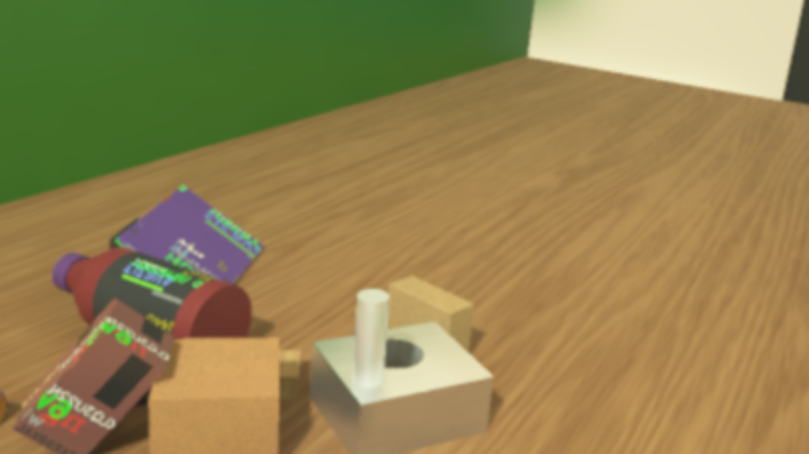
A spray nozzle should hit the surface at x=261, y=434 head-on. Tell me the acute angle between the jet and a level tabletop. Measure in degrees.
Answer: About 0°
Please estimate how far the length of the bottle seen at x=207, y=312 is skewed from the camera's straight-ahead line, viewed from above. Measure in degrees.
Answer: About 60°
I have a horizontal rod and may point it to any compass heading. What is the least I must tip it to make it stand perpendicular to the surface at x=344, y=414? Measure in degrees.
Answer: About 0°
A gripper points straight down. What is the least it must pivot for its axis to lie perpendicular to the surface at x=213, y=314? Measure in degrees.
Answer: About 90°
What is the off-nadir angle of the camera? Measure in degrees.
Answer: About 69°
